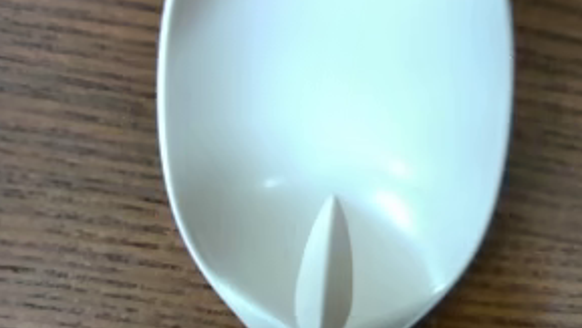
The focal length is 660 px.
Seen from the camera, the point at x=264, y=17 lies at a depth of 3.0 inches.
Seen from the camera, the point at x=1, y=79 lies at a depth of 3.4 inches.
Seen from the camera, the point at x=484, y=264 lies at a depth of 3.3 inches.
